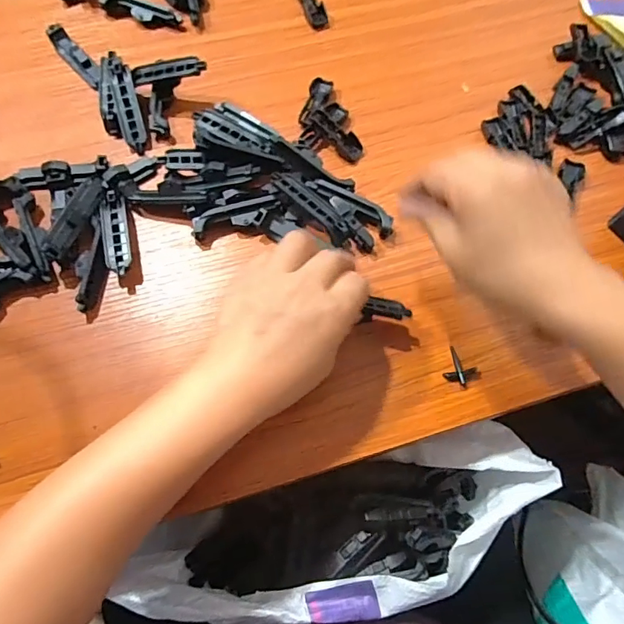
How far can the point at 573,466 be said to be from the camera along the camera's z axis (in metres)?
0.60

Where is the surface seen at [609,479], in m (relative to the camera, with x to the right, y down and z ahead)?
(0.357, 0.203, 0.569)

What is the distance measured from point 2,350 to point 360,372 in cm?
25.4

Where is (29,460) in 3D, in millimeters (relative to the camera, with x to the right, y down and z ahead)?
(-189, 99, 307)

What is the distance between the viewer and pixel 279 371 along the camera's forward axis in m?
0.26

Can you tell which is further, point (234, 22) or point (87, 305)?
point (234, 22)

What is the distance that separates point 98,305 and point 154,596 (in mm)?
219

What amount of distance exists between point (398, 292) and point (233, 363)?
0.512 ft

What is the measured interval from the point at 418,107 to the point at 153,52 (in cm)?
24.6

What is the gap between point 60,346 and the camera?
333mm

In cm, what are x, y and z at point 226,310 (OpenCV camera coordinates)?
(-5.0, 0.0, 27.3)

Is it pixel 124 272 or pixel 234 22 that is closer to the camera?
pixel 124 272

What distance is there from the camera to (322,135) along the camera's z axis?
0.40 meters

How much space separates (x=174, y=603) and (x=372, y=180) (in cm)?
36.0

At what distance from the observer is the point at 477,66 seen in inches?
17.42

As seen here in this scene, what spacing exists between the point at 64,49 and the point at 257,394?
37.7 centimetres

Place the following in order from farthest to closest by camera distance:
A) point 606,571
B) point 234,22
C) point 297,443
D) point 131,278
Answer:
point 234,22 → point 606,571 → point 131,278 → point 297,443

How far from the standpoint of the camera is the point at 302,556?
0.37 metres

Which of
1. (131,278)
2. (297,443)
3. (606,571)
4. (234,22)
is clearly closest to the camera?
(297,443)

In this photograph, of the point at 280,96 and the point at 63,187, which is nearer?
the point at 63,187

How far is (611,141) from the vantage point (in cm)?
40.8

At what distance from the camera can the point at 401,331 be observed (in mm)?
348

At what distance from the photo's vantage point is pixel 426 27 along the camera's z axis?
1.502 ft
